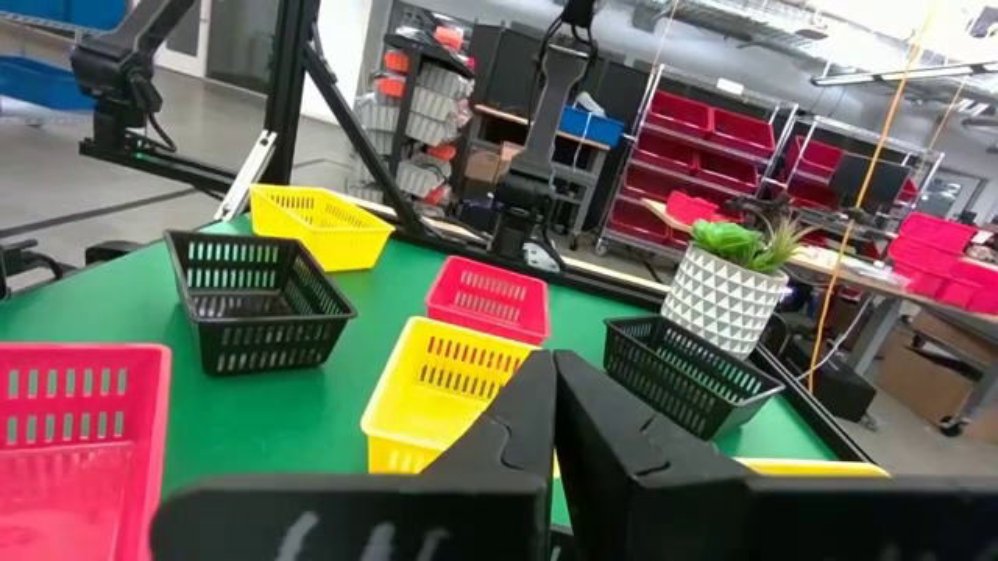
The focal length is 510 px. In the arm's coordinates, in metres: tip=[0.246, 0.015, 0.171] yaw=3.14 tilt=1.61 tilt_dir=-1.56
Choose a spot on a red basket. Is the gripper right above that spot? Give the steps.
Red basket: at (487, 298)
Spot straight below the gripper: below the image
Gap right in the image ≈ 0.008 m
Gap up in the image ≈ 0.426 m
Image right, in the arm's axes = (cos(yaw), sin(yaw)) = (cos(3.14), sin(3.14)) = (-1.000, 0.002)
Image up, in the arm's axes = (-sin(yaw), cos(yaw)) = (-0.002, -1.000)
Move = gap right * image right + gap up * image up = 0.008 * (-1.000, 0.002) + 0.426 * (-0.002, -1.000) = (-0.009, -0.426) m
New position = tip + move = (0.246, 0.015) + (-0.009, -0.426) = (0.237, -0.411) m
Distance to move = sqrt((-0.009)^2 + (-0.426)^2) = 0.426 m
Lined up (within 0.02 m)? 0.426 >= 0.02, so no
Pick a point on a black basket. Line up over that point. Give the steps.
Black basket: at (278, 337)
Spot straight below the gripper: below the image
Gap right in the image ≈ -0.135 m
Gap up in the image ≈ 0.219 m
Image right, in the arm's axes = (cos(yaw), sin(yaw)) = (cos(3.14), sin(3.14)) = (-1.000, 0.002)
Image up, in the arm's axes = (-sin(yaw), cos(yaw)) = (-0.002, -1.000)
Move = gap right * image right + gap up * image up = -0.135 * (-1.000, 0.002) + 0.219 * (-0.002, -1.000) = (0.135, -0.219) m
New position = tip + move = (0.246, 0.015) + (0.135, -0.219) = (0.381, -0.204) m
Distance to move = sqrt(0.135^2 + (-0.219)^2) = 0.257 m
Already lined up (within 0.02 m)? 0.257 >= 0.02, so no
